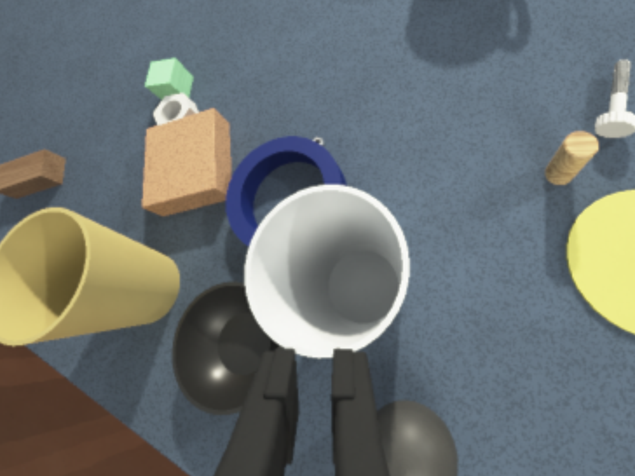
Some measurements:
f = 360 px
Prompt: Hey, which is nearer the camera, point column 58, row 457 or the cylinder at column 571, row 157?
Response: cylinder at column 571, row 157

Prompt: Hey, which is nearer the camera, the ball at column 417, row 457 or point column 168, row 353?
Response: ball at column 417, row 457

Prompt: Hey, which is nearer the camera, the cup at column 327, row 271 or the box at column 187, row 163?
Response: cup

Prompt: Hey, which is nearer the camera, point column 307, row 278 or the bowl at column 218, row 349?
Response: point column 307, row 278

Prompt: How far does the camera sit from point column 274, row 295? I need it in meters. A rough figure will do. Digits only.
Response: 0.22

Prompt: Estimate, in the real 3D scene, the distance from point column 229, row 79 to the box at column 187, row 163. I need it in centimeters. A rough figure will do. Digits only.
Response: 12

